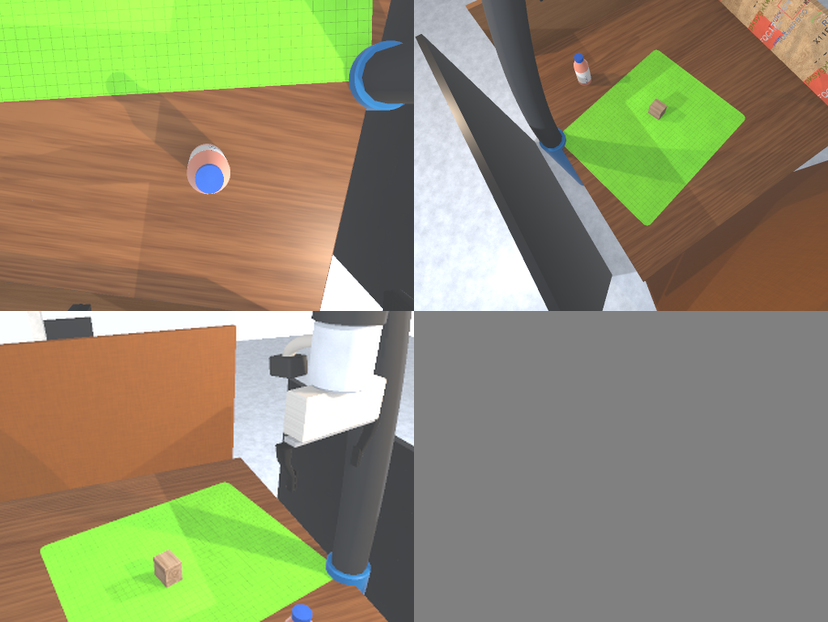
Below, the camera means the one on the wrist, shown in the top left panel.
Find the distance between the bottle @ 208,169 and the surface at 159,273. Somewhere around 230 millimeters.
What is the depth value of the bottle @ 208,169? The bottle @ 208,169 sits about 351 millimeters away.
How much distance separates the camera from the surface at 32,121? Depth: 467 millimeters.
What is the depth value of the surface at 134,146? About 474 millimeters.
What is the depth value of the surface at 39,32? Estimated at 452 millimeters.
Would you say the surface at 328,154 lies more than 1100 millimeters from where the camera is? (Y/N) N
How far apart are the surface at 39,32 and the surface at 328,154 in real space, point to point? Straight line: 424 millimeters.
